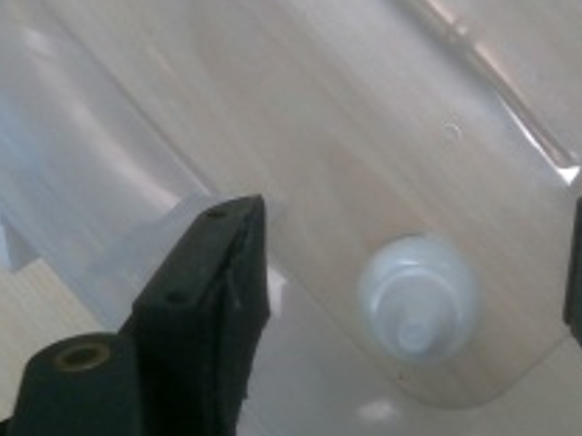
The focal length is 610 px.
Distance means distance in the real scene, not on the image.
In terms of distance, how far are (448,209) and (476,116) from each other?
0.104ft

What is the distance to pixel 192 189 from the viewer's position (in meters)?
0.210

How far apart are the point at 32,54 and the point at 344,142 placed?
111 mm

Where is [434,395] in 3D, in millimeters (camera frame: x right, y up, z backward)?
(48, -59, -199)

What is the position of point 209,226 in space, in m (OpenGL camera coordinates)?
(-0.012, -0.001, -0.093)

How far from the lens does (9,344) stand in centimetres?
22.3

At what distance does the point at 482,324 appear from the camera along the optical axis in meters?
0.196

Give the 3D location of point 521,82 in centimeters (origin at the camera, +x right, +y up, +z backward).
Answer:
(7.5, 4.4, -19.0)

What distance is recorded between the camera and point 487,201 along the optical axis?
194mm

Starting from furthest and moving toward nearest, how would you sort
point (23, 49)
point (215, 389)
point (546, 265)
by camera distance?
point (23, 49)
point (546, 265)
point (215, 389)

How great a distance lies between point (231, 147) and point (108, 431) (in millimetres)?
156

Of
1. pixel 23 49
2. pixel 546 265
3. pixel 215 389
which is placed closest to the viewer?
pixel 215 389

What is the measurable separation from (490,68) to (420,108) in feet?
0.086

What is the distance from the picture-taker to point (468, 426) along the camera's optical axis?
0.198 meters

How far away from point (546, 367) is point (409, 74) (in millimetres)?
106

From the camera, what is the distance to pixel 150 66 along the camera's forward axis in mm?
211

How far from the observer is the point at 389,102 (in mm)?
198

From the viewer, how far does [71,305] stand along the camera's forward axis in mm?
219

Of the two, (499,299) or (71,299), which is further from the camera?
(71,299)

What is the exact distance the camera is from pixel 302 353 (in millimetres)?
206

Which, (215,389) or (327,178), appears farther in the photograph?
(327,178)

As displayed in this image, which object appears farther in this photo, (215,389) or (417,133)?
(417,133)

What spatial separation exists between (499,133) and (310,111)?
0.062 metres
